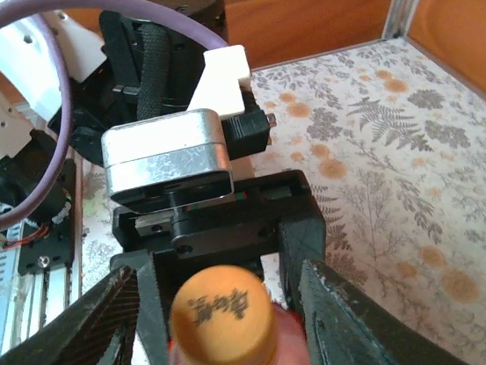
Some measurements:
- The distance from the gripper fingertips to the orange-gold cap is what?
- about 0.9 cm
